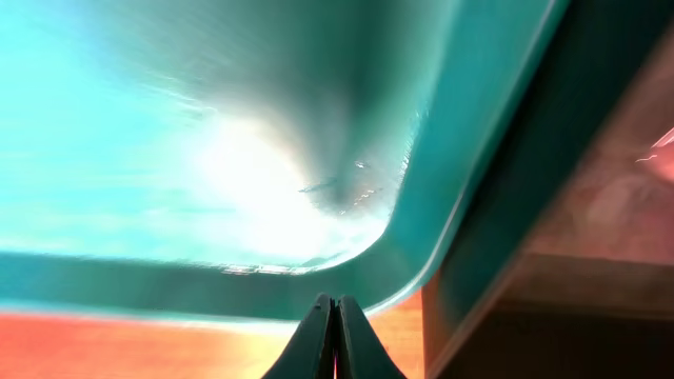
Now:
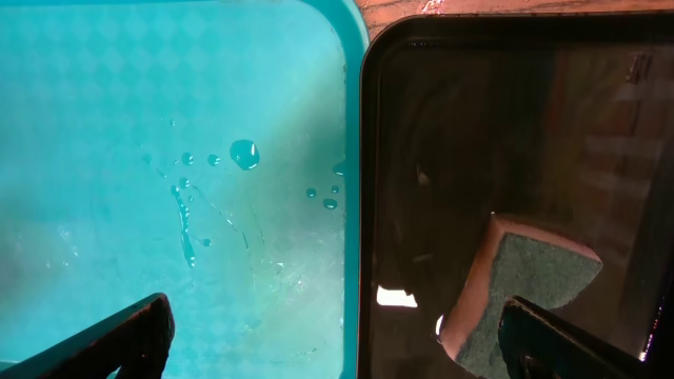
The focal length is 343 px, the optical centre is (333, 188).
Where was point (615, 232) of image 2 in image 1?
out of view
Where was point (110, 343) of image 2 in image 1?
on the gripper
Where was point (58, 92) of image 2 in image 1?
out of view
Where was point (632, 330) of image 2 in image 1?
out of view
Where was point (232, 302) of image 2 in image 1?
[99, 44]
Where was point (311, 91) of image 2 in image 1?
out of view
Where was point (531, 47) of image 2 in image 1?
out of view
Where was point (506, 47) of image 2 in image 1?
out of view
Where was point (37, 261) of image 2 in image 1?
out of view
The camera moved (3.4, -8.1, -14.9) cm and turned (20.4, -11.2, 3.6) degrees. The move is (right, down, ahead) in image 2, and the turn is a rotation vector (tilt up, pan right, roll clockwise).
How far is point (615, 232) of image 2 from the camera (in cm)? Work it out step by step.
Match in image 1: out of view, so can't triangulate
Depth by eye ~ 19.6 cm
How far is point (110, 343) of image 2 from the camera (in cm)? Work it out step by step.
Match in image 1: it moves with the camera, so can't triangulate
Depth by eye ~ 7.0 cm
